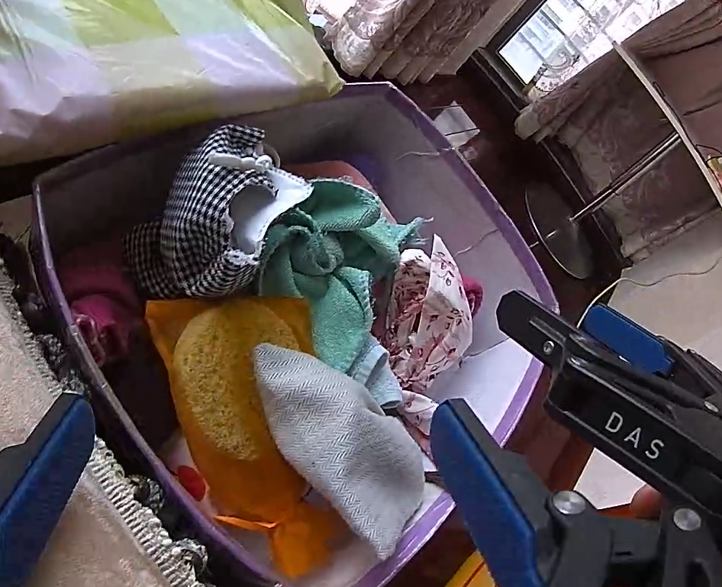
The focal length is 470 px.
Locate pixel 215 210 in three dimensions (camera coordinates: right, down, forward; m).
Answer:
(-0.061, -0.036, 0.191)

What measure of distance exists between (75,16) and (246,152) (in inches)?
4.88

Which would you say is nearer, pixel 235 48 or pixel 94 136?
pixel 94 136

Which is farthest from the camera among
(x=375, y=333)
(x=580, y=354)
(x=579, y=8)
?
(x=579, y=8)

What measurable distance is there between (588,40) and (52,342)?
2.064 meters

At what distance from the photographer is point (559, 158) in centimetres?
187.1

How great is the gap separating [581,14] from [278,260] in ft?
6.635

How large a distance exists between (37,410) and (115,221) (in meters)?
0.158

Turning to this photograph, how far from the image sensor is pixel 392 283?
323 millimetres

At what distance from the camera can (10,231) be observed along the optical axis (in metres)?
0.198

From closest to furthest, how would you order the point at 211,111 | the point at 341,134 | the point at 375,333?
the point at 211,111 → the point at 375,333 → the point at 341,134

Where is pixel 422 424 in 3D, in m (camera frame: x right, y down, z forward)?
(0.045, 0.089, 0.317)

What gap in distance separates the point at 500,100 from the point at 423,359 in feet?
6.336

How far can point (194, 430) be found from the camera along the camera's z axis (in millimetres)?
192

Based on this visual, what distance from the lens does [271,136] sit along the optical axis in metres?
0.314

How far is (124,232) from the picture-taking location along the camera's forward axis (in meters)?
0.245

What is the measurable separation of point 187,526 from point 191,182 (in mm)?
150

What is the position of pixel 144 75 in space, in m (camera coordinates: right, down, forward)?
(-0.101, -0.107, 0.193)

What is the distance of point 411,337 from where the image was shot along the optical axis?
32.4 centimetres

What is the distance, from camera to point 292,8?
0.289 metres

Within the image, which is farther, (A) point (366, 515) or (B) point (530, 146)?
(B) point (530, 146)

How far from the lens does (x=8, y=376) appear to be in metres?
0.106

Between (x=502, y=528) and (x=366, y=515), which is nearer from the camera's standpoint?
(x=502, y=528)
